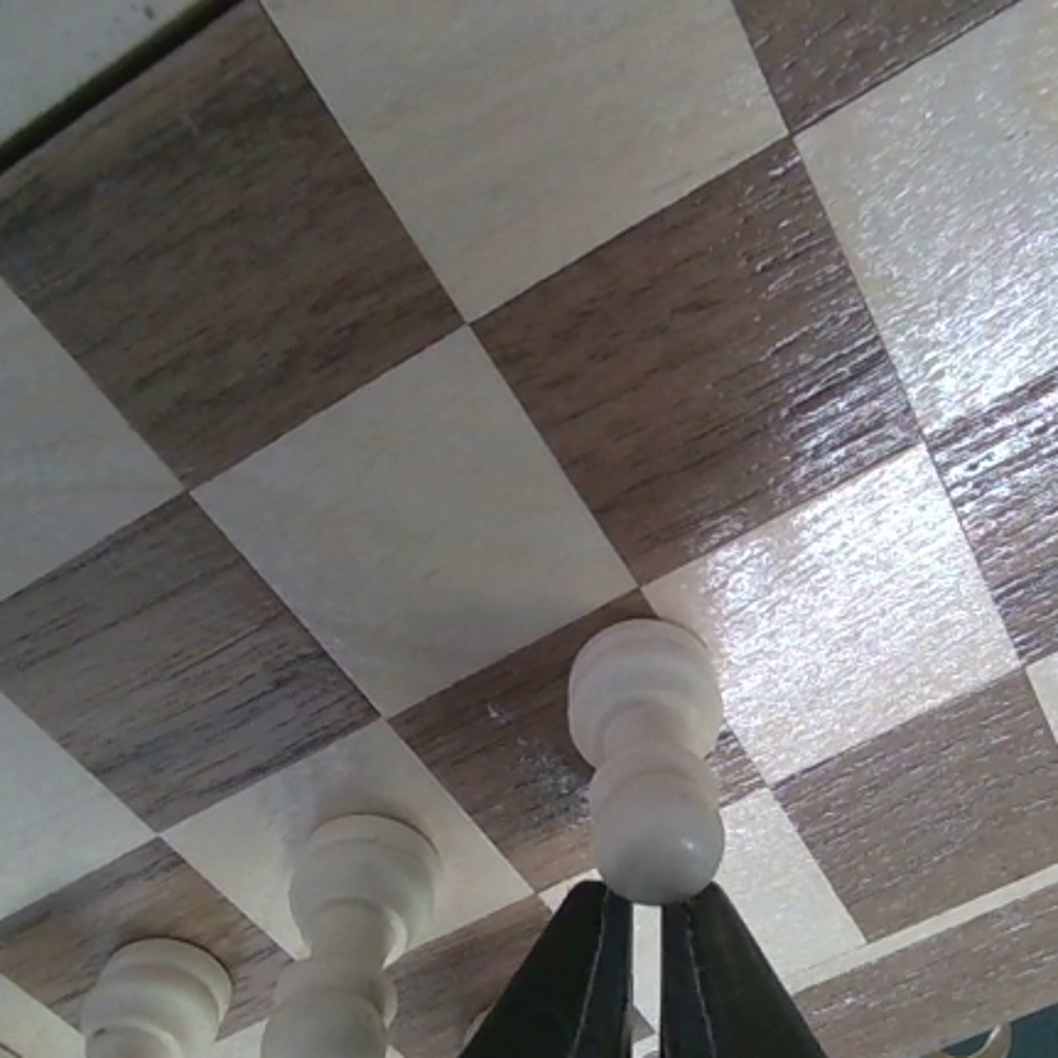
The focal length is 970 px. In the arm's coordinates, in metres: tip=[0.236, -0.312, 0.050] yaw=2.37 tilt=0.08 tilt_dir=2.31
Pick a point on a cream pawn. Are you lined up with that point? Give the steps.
Cream pawn: at (646, 749)
Where the gripper would land: (641, 824)
Gap right in the image ≈ -0.001 m
Gap up in the image ≈ 0.023 m
Image right, in the arm's axes = (cos(yaw), sin(yaw)) = (cos(2.37), sin(2.37)) = (-0.717, 0.697)
Image up, in the arm's axes = (-sin(yaw), cos(yaw)) = (-0.697, -0.717)
Move = gap right × image right + gap up × image up = -0.001 × (-0.717, 0.697) + 0.023 × (-0.697, -0.717) = (-0.015, -0.017) m
Goal = tip + move = (0.236, -0.312) + (-0.015, -0.017) = (0.221, -0.329) m
Length of the move = √((-0.015)² + (-0.017)²) = 0.023 m
Lined up (within 0.02 m)? 0.023 ≥ 0.02, so no
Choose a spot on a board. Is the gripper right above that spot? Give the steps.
Board: at (666, 369)
Where the gripper would land: (641, 824)
Gap right in the image ≈ 0.002 m
Gap up in the image ≈ 0.052 m
Image right, in the arm's axes = (cos(yaw), sin(yaw)) = (cos(2.37), sin(2.37)) = (-0.717, 0.697)
Image up, in the arm's axes = (-sin(yaw), cos(yaw)) = (-0.697, -0.717)
Move = gap right × image right + gap up × image up = 0.002 × (-0.717, 0.697) + 0.052 × (-0.697, -0.717) = (-0.038, -0.036) m
Goal = tip + move = (0.236, -0.312) + (-0.038, -0.036) = (0.198, -0.348) m
Length of the move = √((-0.038)² + (-0.036)²) = 0.052 m
Lined up (within 0.02 m)? 0.052 ≥ 0.02, so no
